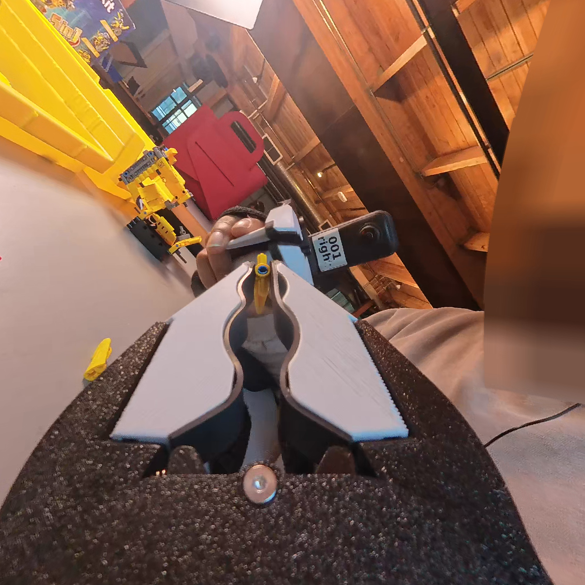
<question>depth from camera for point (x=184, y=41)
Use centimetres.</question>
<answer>441.7 centimetres</answer>
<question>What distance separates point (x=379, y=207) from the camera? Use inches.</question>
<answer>178.3 inches</answer>
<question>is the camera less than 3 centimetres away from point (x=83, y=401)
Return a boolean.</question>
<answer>false</answer>
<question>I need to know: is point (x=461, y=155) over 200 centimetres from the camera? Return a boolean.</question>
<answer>true</answer>
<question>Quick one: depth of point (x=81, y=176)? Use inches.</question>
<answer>16.0 inches</answer>
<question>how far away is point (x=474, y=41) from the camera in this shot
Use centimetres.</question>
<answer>273.5 centimetres</answer>
